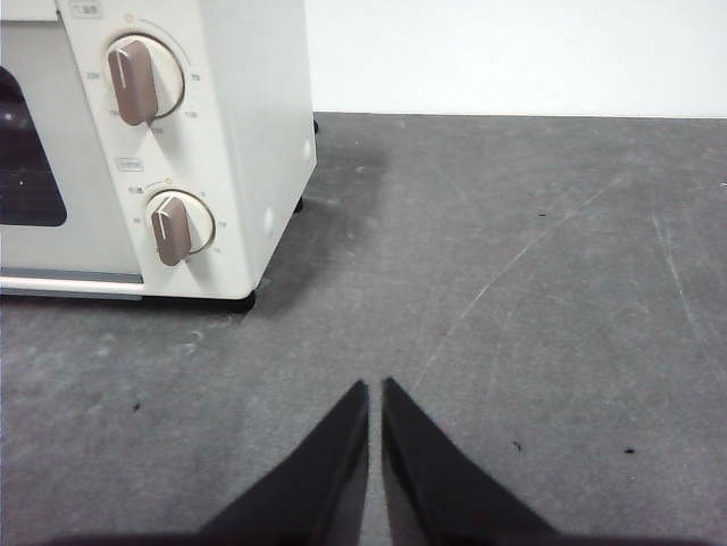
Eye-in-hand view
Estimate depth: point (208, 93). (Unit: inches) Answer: Approximately 9.2 in
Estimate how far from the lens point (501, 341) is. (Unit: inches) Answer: Approximately 12.3 in
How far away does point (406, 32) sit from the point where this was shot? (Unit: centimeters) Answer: Approximately 63.5 cm
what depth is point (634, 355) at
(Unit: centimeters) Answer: Approximately 30.2 cm
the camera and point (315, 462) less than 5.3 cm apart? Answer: No
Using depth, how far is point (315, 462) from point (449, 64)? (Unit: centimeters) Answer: Approximately 64.9 cm
